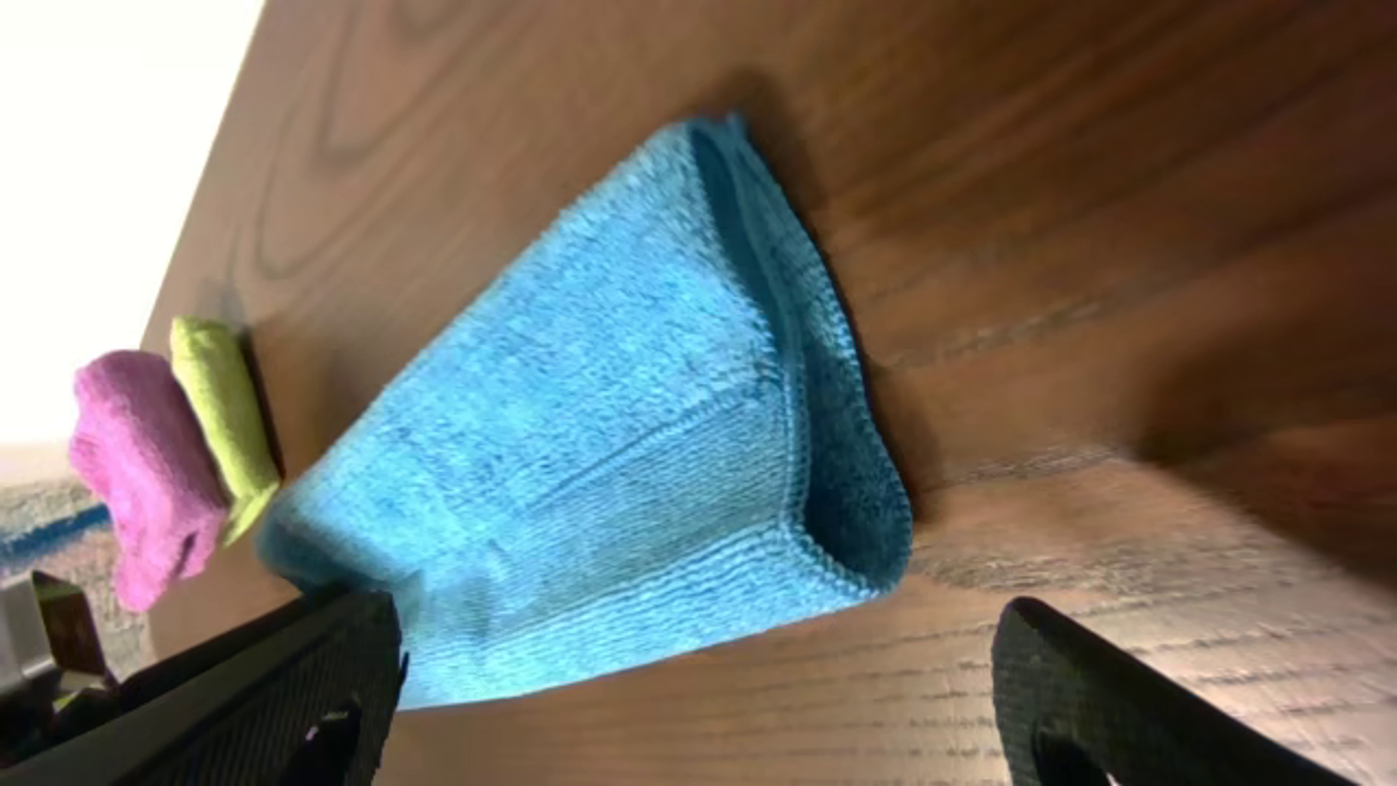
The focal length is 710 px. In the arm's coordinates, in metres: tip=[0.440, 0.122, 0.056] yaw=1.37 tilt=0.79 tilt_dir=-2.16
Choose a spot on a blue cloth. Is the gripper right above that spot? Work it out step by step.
Blue cloth: pixel (607, 487)
Going straight down, the gripper lands at: (907, 531)
Error right in the picture: about -0.082 m
Error up in the picture: about -0.007 m, ignoring height (the point only appears above the landing spot because of the viewpoint)
Picture right, in the arm's axes = (cos(yaw), sin(yaw)) = (cos(1.37), sin(1.37)) = (0.199, 0.980)
Picture up, in the arm's axes = (-sin(yaw), cos(yaw)) = (-0.980, 0.199)
Move = error right * picture right + error up * picture up = -0.082 * (0.199, 0.980) + (-0.007) * (-0.980, 0.199) = (-0.009, -0.082) m
Goal = tip + move = (0.440, 0.122) + (-0.009, -0.082) = (0.431, 0.040) m
Length of the move = sqrt((-0.009)^2 + (-0.082)^2) = 0.082 m
Lined up (within 0.02 m)? 0.082 >= 0.02, so no
